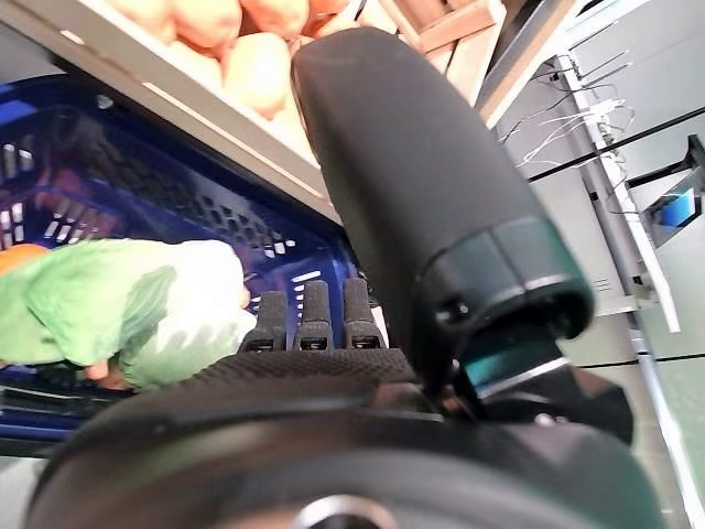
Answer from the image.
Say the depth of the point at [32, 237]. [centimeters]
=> Roughly 35.8 centimeters.
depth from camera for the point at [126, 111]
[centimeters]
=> Roughly 32.6 centimeters from the viewpoint.
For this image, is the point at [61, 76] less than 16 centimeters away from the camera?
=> No.
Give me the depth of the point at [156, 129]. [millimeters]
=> That's 342 millimeters.
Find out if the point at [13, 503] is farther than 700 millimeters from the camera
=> No.
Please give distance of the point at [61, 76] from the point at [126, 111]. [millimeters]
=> About 53 millimeters apart.
